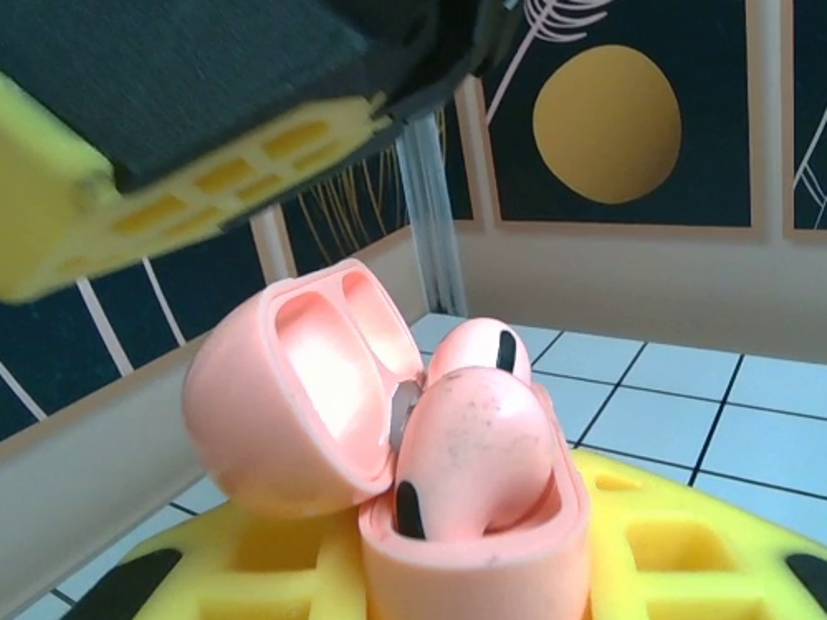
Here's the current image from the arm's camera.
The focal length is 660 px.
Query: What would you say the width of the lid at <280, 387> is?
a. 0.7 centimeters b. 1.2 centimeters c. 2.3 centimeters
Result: c
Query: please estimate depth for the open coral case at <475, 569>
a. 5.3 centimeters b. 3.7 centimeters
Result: a
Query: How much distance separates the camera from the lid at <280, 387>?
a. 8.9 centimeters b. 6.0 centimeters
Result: b
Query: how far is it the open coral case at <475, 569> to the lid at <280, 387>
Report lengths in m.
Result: 0.024 meters.
